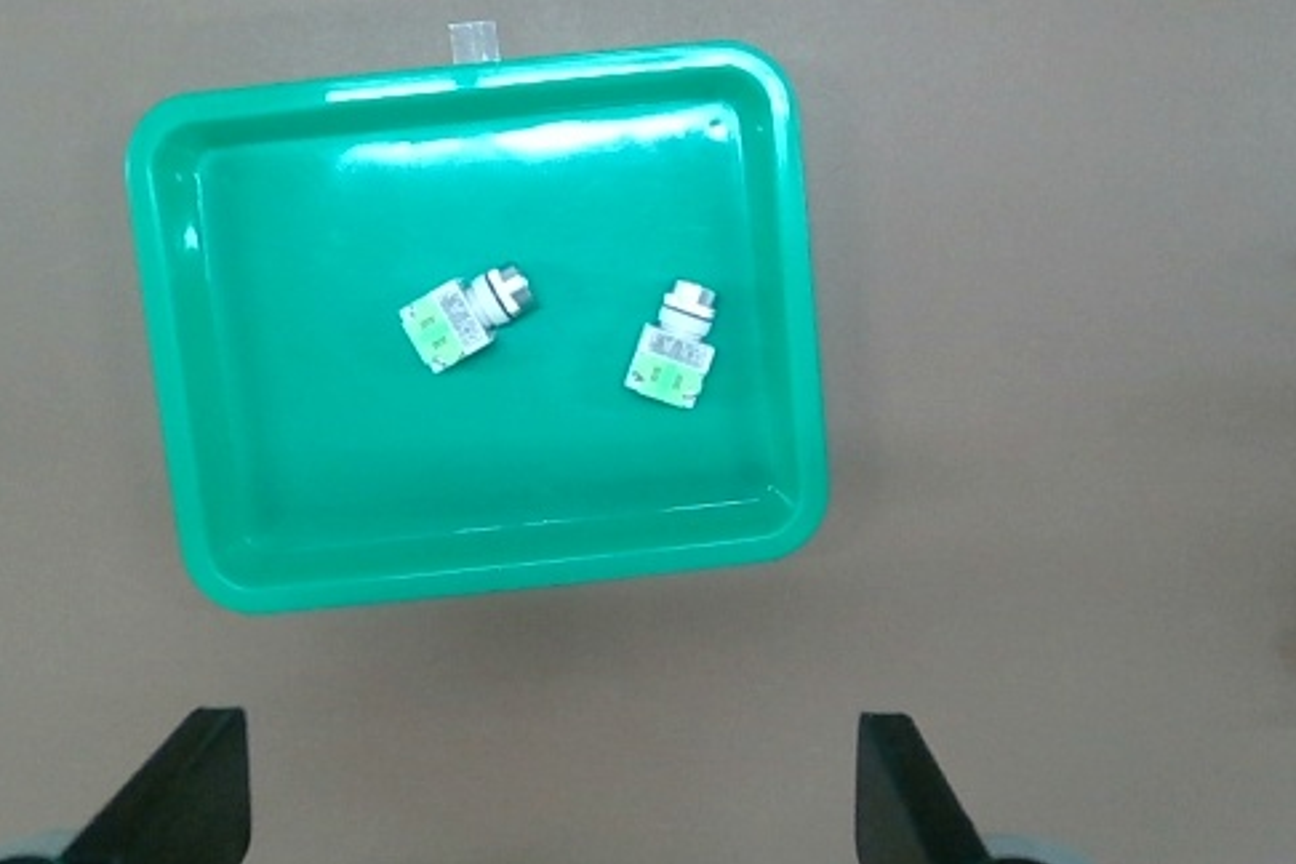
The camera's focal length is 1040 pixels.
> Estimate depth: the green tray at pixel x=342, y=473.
21.7 in
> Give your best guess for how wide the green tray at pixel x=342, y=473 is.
13.0 in
